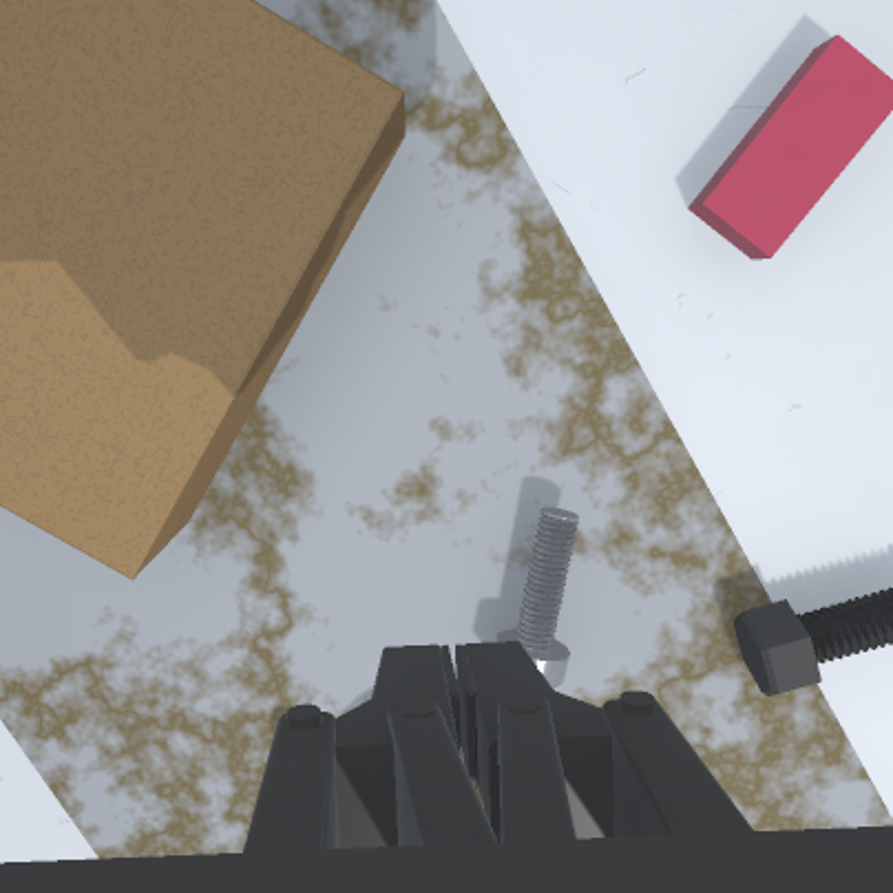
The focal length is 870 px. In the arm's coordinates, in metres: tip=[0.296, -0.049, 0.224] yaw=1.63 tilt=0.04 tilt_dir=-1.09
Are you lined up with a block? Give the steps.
Block: at (796, 149)
Going straight down, the gripper lands at: (432, 503)
Gap right in the image ≈ 0.103 m
Gap up in the image ≈ 0.099 m
Image right, in the arm's axes = (cos(yaw), sin(yaw)) = (cos(1.63), sin(1.63)) = (-0.059, 0.998)
Image up, in the arm's axes = (-sin(yaw), cos(yaw)) = (-0.998, -0.059)
Move = gap right × image right + gap up × image up = 0.103 × (-0.059, 0.998) + 0.099 × (-0.998, -0.059) = (-0.105, 0.097) m
New position = tip + move = (0.296, -0.049) + (-0.105, 0.097) = (0.191, 0.048) m
Length of the move = √((-0.105)² + 0.097²) = 0.143 m
Lined up (within 0.02 m)? 0.143 ≥ 0.02, so no
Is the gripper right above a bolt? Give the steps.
Bolt: at (547, 595)
Going straight down, the gripper lands at: (432, 503)
Gap right in the image ≈ 0.034 m
Gap up in the image ≈ -0.026 m
Image right, in the arm's axes = (cos(yaw), sin(yaw)) = (cos(1.63), sin(1.63)) = (-0.059, 0.998)
Image up, in the arm's axes = (-sin(yaw), cos(yaw)) = (-0.998, -0.059)
Move = gap right × image right + gap up × image up = 0.034 × (-0.059, 0.998) + (-0.026) × (-0.998, -0.059) = (0.024, 0.035) m
New position = tip + move = (0.296, -0.049) + (0.024, 0.035) = (0.320, -0.014) m
Length of the move = √(0.024² + 0.035²) = 0.042 m
Lined up (within 0.02 m)? 0.042 ≥ 0.02, so no
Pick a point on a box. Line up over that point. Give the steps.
Box: at (38, 208)
Going straight down, the gripper lands at: (432, 503)
Gap right in the image ≈ -0.091 m
Gap up in the image ≈ 0.089 m
Image right, in the arm's axes = (cos(yaw), sin(yaw)) = (cos(1.63), sin(1.63)) = (-0.059, 0.998)
Image up, in the arm's axes = (-sin(yaw), cos(yaw)) = (-0.998, -0.059)
Move = gap right × image right + gap up × image up = -0.091 × (-0.059, 0.998) + 0.089 × (-0.998, -0.059) = (-0.083, -0.096) m
New position = tip + move = (0.296, -0.049) + (-0.083, -0.096) = (0.213, -0.145) m
Length of the move = √((-0.083)² + (-0.096)²) = 0.127 m
Lined up to begin with (within 0.02 m)? 0.127 ≥ 0.02, so no
